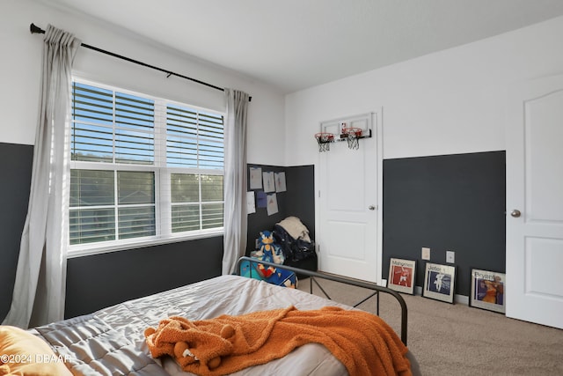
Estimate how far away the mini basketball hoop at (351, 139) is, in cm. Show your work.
Edges: (352, 126), (352, 149)
True span ≈ 29.3 cm
Span in the image = 149 − 126 = 23 px
Focal length ≈ 290 px
Distance from the camera = focal length × true span / span in the image = 290 × 29.3 / 23 = 369.4 cm
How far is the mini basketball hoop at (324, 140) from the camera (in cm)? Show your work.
Edges: (324, 132), (324, 152)
True span ≈ 27.5 cm
Span in the image = 152 − 132 = 20 px
Distance from the camera = focal length × true span / span in the image = 290 × 27.5 / 20 = 398.8 cm
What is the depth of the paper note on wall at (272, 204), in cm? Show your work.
Edges: (270, 194), (273, 214)
True span ≈ 29.6 cm
Span in the image = √((273 − 270)² + (214 − 194)²) = 20 px
Distance from the camera = focal length × true span / span in the image = 290 × 29.6 / 20 = 429.2 cm
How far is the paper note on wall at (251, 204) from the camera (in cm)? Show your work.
Edges: (250, 191), (251, 213)
True span ≈ 29.7 cm
Span in the image = √((251 − 250)² + (213 − 191)²) = 22 px
Distance from the camera = focal length × true span / span in the image = 290 × 29.7 / 22 = 391.5 cm
